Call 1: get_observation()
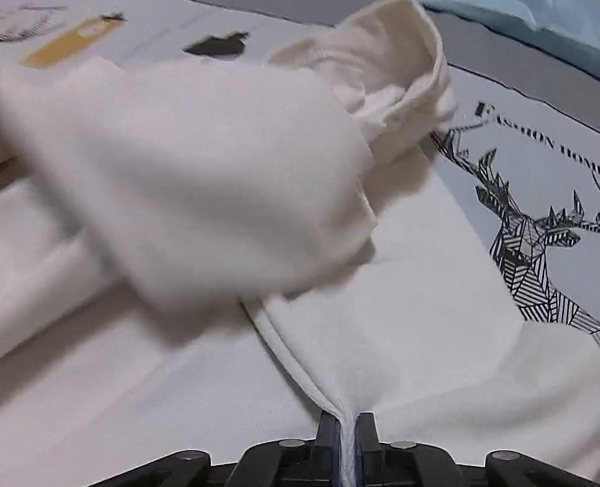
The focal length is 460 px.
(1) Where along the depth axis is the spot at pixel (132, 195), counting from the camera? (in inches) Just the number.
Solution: 5.9
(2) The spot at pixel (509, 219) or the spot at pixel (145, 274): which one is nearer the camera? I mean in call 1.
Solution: spot at pixel (145, 274)
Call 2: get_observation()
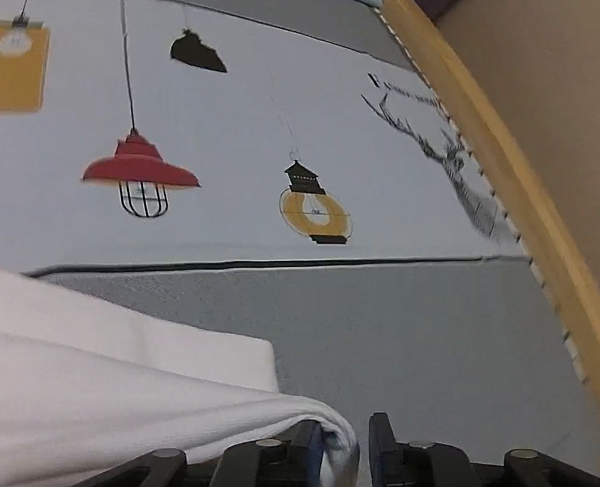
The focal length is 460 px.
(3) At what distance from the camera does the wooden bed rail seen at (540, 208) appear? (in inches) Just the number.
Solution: 17.4
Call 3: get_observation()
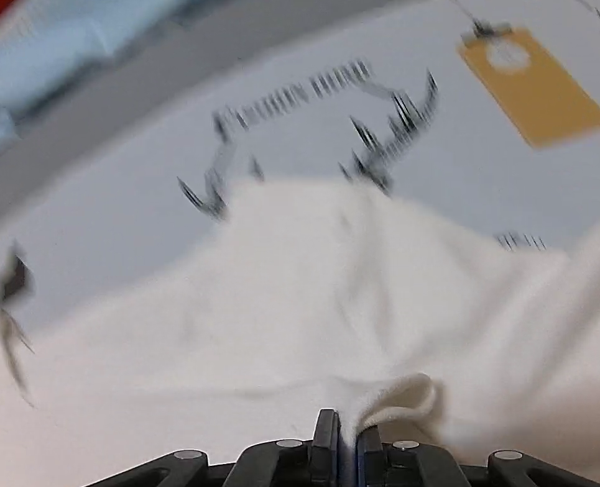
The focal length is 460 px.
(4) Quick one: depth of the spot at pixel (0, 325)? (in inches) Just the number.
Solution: 14.2
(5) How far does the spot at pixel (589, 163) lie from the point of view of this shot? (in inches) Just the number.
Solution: 8.7
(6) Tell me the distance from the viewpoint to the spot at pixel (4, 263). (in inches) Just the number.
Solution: 16.0
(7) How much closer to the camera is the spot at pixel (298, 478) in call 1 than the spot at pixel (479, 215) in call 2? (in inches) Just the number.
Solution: 12.3
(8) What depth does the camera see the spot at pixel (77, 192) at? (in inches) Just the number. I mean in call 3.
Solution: 15.7
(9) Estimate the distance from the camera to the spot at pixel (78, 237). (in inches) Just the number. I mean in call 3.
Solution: 14.3
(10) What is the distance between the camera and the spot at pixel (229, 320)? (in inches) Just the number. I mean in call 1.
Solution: 6.5
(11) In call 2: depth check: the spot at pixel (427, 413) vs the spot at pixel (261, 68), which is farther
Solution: spot at pixel (261, 68)
